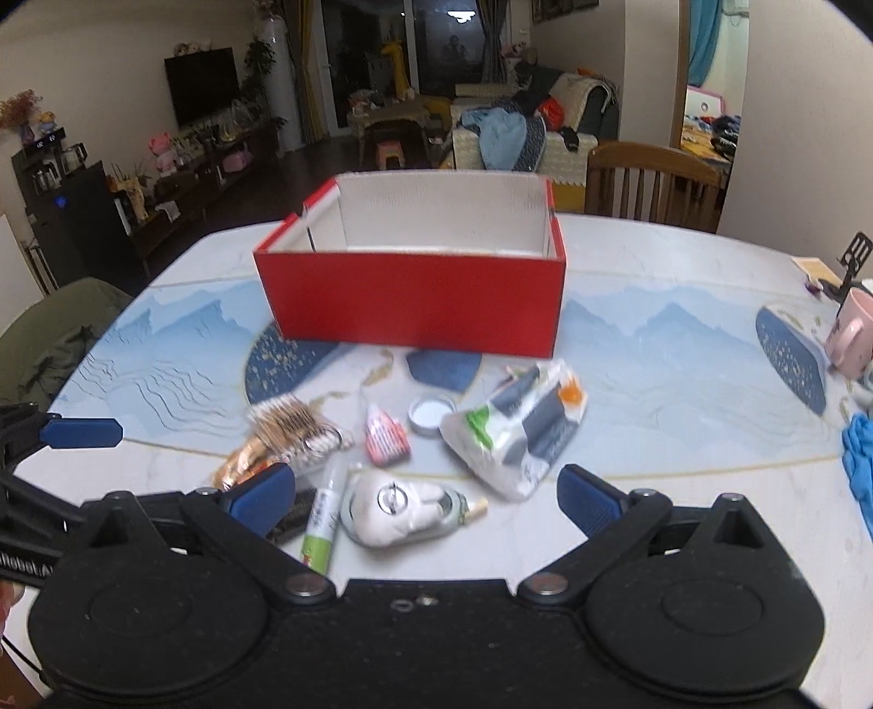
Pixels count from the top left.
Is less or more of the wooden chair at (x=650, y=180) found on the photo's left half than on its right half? less
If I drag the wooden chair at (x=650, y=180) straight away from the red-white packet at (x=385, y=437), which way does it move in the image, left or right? right
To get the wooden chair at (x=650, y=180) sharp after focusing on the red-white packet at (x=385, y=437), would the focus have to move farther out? yes
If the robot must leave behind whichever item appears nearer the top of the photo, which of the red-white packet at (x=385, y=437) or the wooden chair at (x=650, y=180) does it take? the red-white packet
